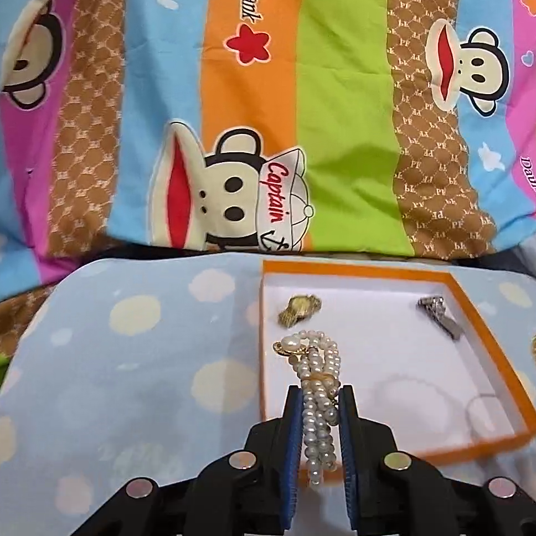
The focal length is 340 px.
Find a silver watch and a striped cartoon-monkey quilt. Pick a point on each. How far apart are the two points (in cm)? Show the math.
Silver watch: pixel (442, 315), depth ≈ 33.2 cm
Striped cartoon-monkey quilt: pixel (320, 86), depth ≈ 40.2 cm
Difference across the image ≈ 34.0 cm
Depth difference = 40.2 − 33.2 = 7.0 cm
Straight-line distance = √(difference across the image² + depth difference²) = √(34.0² + 7.0²) = 34.7 cm
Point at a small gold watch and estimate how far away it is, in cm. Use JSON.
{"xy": [299, 308], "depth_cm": 30.2}
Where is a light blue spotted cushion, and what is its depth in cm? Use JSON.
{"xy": [126, 390], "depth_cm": 22.2}
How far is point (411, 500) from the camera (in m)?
0.064
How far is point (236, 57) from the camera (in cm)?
34.5
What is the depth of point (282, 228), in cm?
42.0
